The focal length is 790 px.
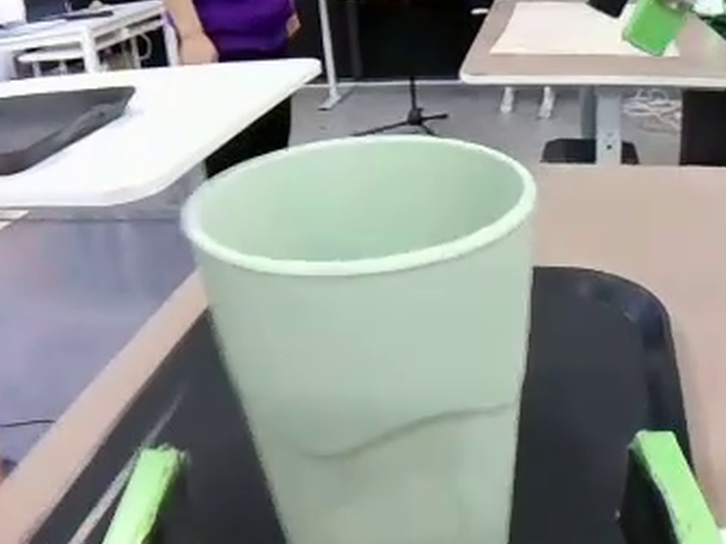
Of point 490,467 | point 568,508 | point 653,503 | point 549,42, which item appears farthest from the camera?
point 549,42

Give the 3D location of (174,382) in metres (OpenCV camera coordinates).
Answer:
(-0.102, 0.060, 0.414)

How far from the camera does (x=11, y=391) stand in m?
2.004

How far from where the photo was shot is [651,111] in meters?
3.320

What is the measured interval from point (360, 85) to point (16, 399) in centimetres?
290.2

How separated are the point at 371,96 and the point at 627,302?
3.994 meters

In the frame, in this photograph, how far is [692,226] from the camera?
0.538 metres

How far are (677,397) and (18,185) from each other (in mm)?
693

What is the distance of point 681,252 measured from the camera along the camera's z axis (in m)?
0.499

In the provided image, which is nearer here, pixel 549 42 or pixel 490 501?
pixel 490 501

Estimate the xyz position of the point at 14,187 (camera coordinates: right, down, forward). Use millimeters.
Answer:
(-375, -88, 782)

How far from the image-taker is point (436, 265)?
160 millimetres

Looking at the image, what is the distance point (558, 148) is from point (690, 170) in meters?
1.606

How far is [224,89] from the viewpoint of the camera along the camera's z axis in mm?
1084

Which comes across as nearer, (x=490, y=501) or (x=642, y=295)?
(x=490, y=501)

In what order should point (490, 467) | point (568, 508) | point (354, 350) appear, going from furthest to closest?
point (568, 508) > point (490, 467) > point (354, 350)

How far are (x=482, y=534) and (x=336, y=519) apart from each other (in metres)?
0.045

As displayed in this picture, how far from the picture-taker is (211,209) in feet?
0.662

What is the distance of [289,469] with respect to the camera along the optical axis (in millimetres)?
198

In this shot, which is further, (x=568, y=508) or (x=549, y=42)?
(x=549, y=42)

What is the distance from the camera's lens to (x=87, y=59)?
342.2 centimetres

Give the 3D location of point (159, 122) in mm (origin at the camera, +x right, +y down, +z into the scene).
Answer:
(-256, -185, 948)

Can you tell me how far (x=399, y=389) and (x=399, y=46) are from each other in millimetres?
4219
